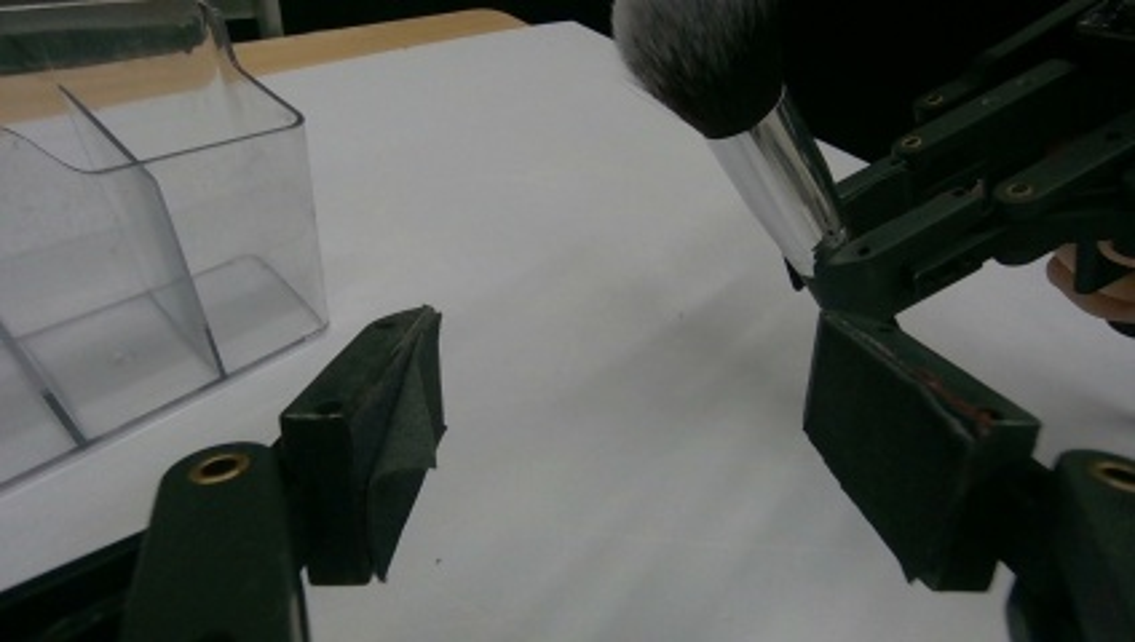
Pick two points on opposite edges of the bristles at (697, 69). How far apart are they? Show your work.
Real size ≈ 3.0 cm
Edge pixels: (630, 69), (780, 69)
Apparent size = 780 - 630 = 150 px
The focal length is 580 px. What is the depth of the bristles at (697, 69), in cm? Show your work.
Distance from the camera = focal length * real size / apparent size = 580 * 3.0 / 150 = 11.6 cm
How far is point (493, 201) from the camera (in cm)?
31.1
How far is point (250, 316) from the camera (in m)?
0.19
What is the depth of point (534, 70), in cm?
44.8
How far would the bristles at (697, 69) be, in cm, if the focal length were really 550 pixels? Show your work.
Distance from the camera = focal length * real size / apparent size = 550 * 3.0 / 150 = 11.0 cm
